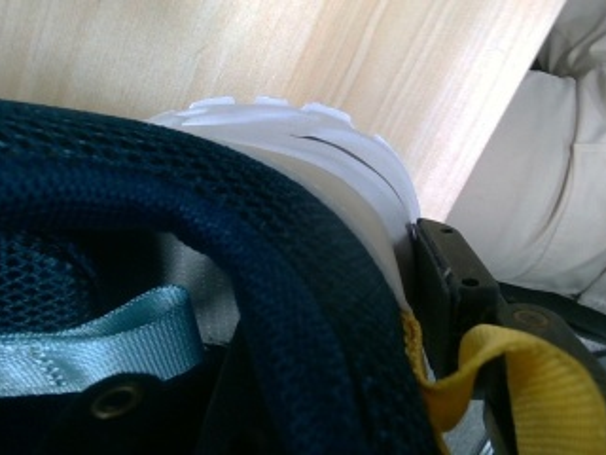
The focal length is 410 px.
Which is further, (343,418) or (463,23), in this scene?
(463,23)

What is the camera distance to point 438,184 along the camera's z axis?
21.9 cm

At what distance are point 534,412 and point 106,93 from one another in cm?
19.6

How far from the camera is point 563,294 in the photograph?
40.0 centimetres

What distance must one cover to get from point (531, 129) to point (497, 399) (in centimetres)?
29.6

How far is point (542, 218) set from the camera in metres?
0.299

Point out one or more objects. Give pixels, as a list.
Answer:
- light blue strap [59, 345]

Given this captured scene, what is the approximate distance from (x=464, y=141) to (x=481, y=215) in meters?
0.111

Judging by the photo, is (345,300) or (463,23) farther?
(463,23)

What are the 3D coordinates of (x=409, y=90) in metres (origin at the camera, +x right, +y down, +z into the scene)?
(0.054, -0.069, 0.203)

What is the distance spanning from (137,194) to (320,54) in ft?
0.506

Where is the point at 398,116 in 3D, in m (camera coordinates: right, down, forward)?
(0.049, -0.056, 0.206)

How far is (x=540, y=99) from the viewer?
31.8 centimetres

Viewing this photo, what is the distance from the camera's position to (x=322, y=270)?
61 millimetres

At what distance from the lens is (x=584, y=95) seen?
1.031 ft

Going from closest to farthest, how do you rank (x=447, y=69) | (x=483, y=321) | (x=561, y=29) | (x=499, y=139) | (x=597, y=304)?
(x=483, y=321)
(x=447, y=69)
(x=499, y=139)
(x=561, y=29)
(x=597, y=304)

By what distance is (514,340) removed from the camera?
62 mm

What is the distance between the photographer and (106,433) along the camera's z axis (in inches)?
2.08
